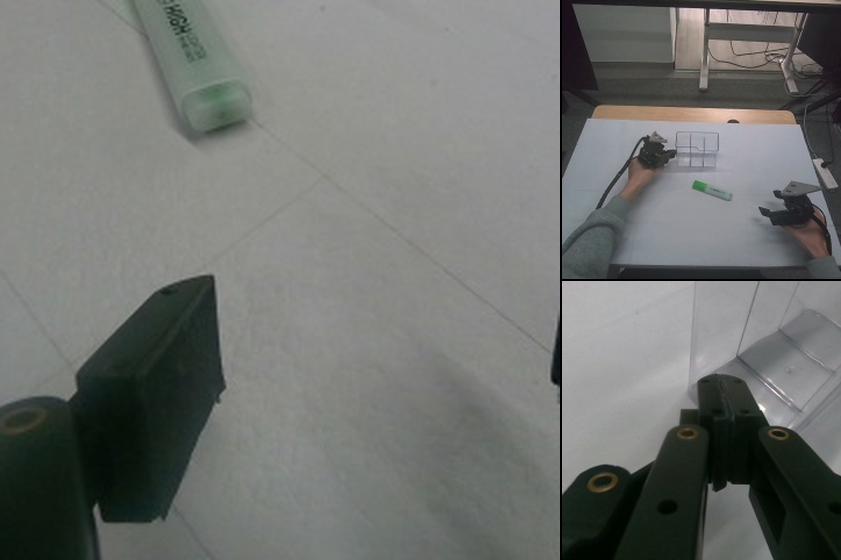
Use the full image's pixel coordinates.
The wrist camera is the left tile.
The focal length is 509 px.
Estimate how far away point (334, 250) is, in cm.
15.4
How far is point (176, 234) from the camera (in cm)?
15.5
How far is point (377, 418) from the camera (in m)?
0.129
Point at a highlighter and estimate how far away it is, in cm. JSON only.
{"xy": [199, 64], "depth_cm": 17.2}
